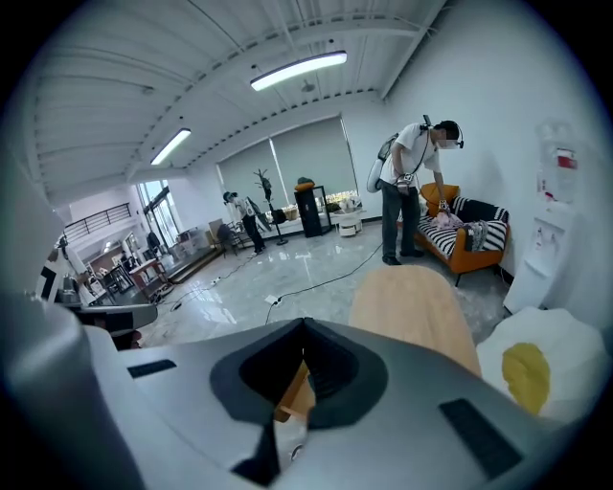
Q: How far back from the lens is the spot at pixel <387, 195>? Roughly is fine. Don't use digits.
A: one hundred twenty-nine centimetres
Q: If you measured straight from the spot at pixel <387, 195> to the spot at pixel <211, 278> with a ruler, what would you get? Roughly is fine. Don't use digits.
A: three hundred one centimetres
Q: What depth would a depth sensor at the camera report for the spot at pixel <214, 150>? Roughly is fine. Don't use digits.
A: three hundred one centimetres
